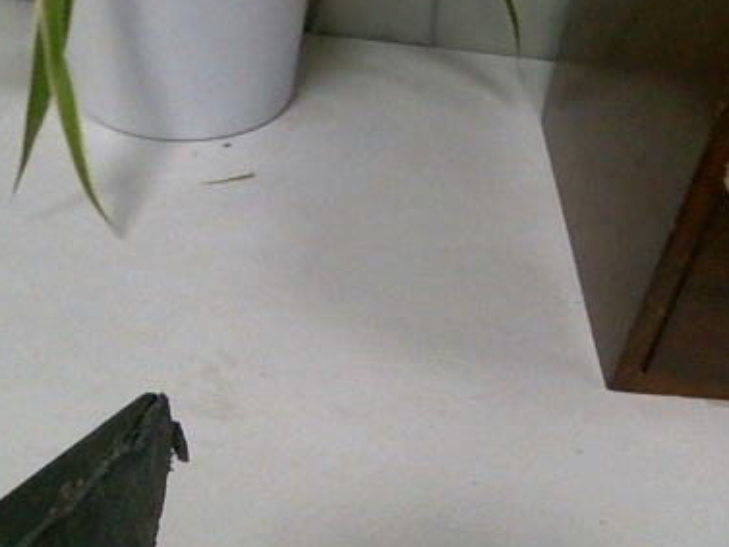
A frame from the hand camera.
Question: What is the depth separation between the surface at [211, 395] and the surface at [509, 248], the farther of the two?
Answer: approx. 9.6 centimetres

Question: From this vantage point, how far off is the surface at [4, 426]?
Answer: approx. 30.8 centimetres

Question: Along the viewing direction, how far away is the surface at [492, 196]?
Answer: approx. 46.3 centimetres

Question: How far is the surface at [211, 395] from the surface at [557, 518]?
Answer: approx. 14.8 centimetres

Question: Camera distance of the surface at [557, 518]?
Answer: approx. 28.7 centimetres

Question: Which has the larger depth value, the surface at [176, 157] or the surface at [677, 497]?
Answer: the surface at [176, 157]

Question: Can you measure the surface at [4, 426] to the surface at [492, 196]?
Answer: approx. 28.7 centimetres

